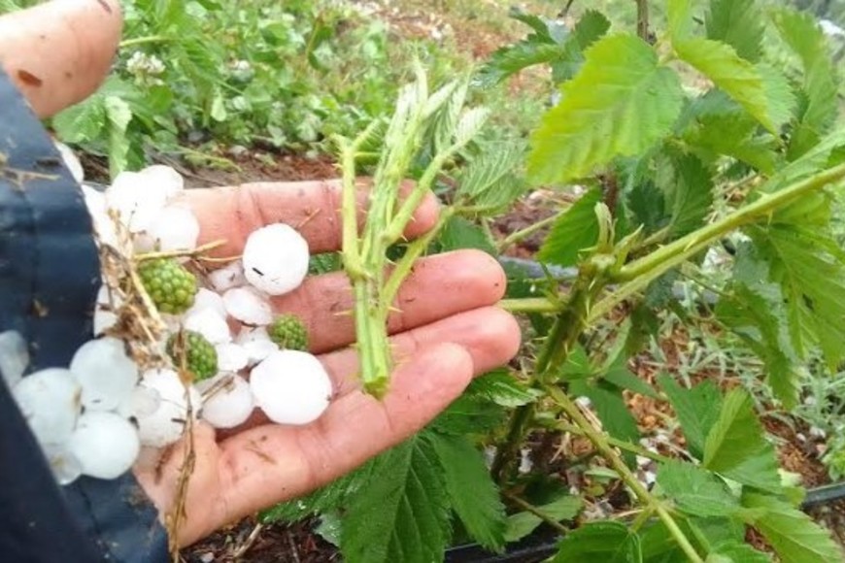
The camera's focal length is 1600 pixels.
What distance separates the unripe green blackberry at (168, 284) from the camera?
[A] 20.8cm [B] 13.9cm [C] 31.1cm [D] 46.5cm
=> D
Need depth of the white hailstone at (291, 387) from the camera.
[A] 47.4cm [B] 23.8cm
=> A
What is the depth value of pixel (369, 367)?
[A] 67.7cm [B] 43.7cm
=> B
